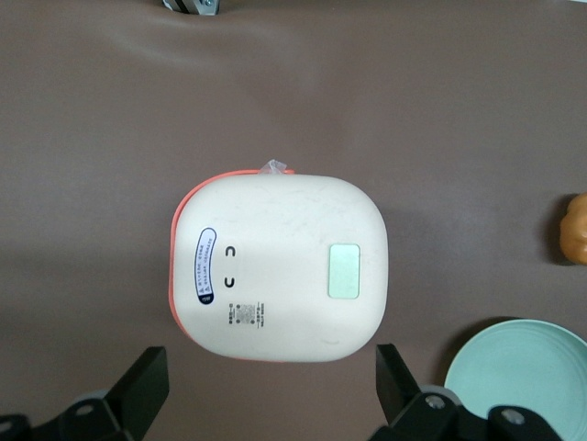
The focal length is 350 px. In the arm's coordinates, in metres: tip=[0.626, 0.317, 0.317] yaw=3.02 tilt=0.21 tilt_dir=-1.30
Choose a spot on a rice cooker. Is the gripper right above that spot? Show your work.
Rice cooker: pixel (280, 266)
Going straight down, the gripper lands at: (300, 296)
Offset right in the image ≈ -0.016 m
Offset up in the image ≈ 0.024 m
Image right, in the arm's axes = (cos(yaw), sin(yaw)) = (cos(3.02), sin(3.02)) = (-0.993, 0.121)
Image up, in the arm's axes = (-sin(yaw), cos(yaw)) = (-0.121, -0.993)
Move = offset right · image right + offset up · image up = -0.016 · (-0.993, 0.121) + 0.024 · (-0.121, -0.993) = (0.013, -0.026) m
Goal = tip + move = (0.626, 0.317) + (0.013, -0.026) = (0.639, 0.291) m
Distance to move = √(0.013² + (-0.026)²) = 0.029 m
Lined up (within 0.02 m)? 0.029 ≥ 0.02, so no
